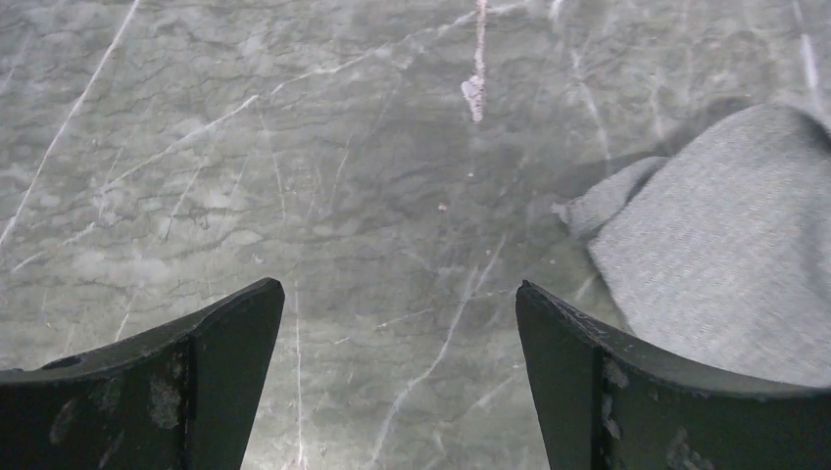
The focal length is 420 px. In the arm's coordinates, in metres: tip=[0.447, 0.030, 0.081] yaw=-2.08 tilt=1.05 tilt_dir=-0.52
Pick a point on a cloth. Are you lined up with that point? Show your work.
Cloth: at (702, 224)
Going straight down, the gripper lands at: (400, 294)
Gap right in the picture ≈ 0.146 m
Gap up in the picture ≈ 0.034 m
Picture right, in the arm's axes = (cos(yaw), sin(yaw)) = (cos(-2.08), sin(-2.08)) = (-0.487, -0.873)
Picture up, in the arm's axes = (-sin(yaw), cos(yaw)) = (0.873, -0.487)
Move = gap right × picture right + gap up × picture up = 0.146 × (-0.487, -0.873) + 0.034 × (0.873, -0.487) = (-0.041, -0.144) m
New position = tip + move = (0.447, 0.030) + (-0.041, -0.144) = (0.406, -0.114) m
Length of the move = √((-0.041)² + (-0.144)²) = 0.150 m
Lined up (within 0.02 m)? 0.150 ≥ 0.02, so no
